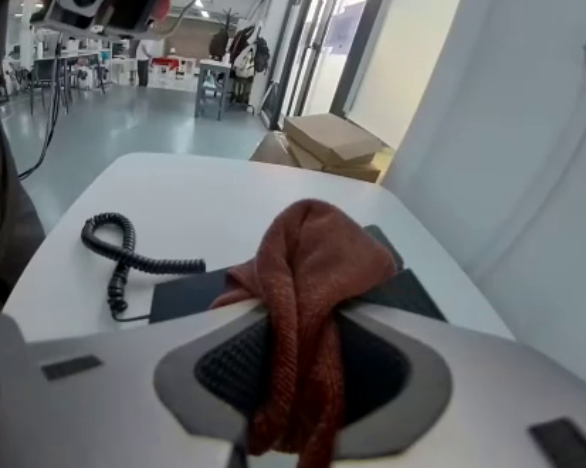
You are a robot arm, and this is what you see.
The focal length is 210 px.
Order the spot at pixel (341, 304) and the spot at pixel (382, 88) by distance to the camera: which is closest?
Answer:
the spot at pixel (341, 304)
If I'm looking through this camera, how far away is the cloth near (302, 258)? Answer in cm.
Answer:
10.8 centimeters
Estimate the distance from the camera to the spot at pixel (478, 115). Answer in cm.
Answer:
30.8 centimeters
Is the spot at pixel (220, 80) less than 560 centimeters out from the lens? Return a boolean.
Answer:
true
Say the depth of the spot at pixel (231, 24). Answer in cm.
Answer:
268.1 centimeters
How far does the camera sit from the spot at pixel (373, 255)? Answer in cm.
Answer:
10.7 centimeters
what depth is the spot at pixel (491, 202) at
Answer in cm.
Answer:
32.3 centimeters
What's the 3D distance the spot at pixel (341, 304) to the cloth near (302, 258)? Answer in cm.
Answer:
2.9 centimeters
